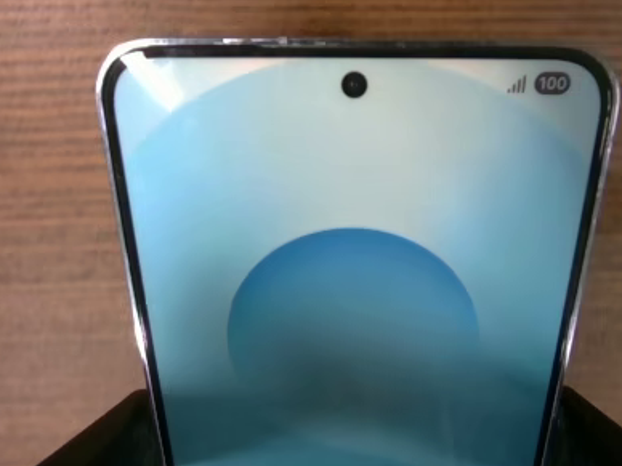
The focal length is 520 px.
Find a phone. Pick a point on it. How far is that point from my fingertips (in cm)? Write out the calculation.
Where the fingertips would meet: pixel (347, 418), depth ~ 9.5 cm
Phone: pixel (359, 178), depth ~ 7.4 cm
Ahead = object depth - fingertip depth = 7.4 - 9.5 = -2.1 cm
Right of the fingertips ~ 0.2 cm
Down from the fingertips ~ -4.2 cm
Total distance = sqrt(ahead**2 + right**2 + down**2) = sqrt((-2.1)**2 + 0.2**2 + (-4.2)**2) = 4.7 cm
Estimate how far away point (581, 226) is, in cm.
7.6
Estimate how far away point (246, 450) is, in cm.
9.4
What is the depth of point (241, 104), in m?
0.070
